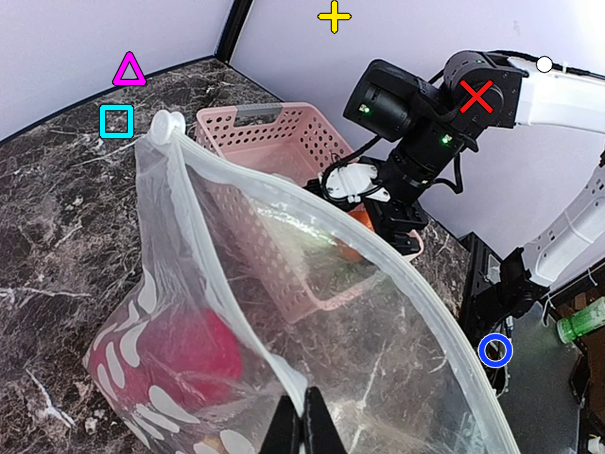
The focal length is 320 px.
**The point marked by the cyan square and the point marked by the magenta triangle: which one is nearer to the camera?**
the point marked by the cyan square

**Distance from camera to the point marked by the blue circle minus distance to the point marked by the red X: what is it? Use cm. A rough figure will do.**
24 cm

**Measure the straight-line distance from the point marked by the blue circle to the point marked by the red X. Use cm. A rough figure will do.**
45 cm

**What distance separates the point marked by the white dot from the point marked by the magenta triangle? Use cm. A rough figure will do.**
63 cm

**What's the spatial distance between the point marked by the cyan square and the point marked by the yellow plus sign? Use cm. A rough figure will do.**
45 cm

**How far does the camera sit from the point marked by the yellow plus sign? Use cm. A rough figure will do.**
55 cm

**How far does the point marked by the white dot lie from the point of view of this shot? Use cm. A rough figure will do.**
23 cm

